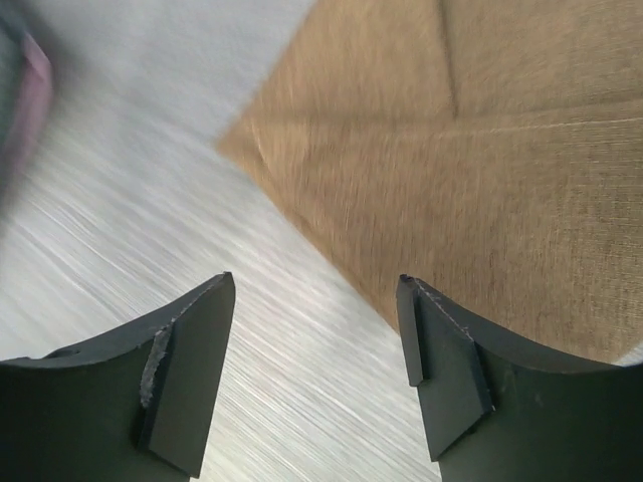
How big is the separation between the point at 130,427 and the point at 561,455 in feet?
0.238

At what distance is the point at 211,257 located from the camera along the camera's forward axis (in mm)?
271

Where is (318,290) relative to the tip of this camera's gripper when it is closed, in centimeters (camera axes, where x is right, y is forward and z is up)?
(0.0, 8.8, -1.2)

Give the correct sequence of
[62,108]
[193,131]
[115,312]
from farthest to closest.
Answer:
[62,108] > [115,312] > [193,131]

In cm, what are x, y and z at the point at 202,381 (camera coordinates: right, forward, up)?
(-3.5, 11.3, -4.1)

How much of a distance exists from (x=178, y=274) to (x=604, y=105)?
10.59 inches

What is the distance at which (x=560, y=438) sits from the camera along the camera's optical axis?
0.186 ft

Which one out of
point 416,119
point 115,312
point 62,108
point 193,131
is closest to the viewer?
point 416,119

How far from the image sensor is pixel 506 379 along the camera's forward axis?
6.7 cm

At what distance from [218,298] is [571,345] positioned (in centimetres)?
15.8

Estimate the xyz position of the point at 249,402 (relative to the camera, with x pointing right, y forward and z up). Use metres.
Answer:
(-0.048, 0.255, -0.105)

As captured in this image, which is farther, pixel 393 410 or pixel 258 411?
pixel 258 411

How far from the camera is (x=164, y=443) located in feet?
0.288

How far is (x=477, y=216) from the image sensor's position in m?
0.196

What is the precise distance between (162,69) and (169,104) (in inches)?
1.15

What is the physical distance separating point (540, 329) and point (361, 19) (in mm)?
191

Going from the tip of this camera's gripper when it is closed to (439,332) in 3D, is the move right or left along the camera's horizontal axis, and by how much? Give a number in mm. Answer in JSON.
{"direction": "right", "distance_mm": 34}

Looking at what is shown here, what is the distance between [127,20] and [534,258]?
1.117 ft

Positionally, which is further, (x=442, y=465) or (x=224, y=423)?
(x=224, y=423)

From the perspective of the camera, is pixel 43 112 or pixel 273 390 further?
pixel 43 112

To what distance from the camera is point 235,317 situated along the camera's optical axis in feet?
0.858

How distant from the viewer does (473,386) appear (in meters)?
0.081

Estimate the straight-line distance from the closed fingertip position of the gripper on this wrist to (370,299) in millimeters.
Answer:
79

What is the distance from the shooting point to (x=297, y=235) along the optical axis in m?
0.244

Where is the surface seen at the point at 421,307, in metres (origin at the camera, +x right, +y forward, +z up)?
(0.031, 0.125, -0.021)

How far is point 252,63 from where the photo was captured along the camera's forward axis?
26.1cm

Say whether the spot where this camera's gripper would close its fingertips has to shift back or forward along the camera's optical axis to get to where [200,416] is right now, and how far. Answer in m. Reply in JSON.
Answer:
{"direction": "back", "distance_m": 0.037}
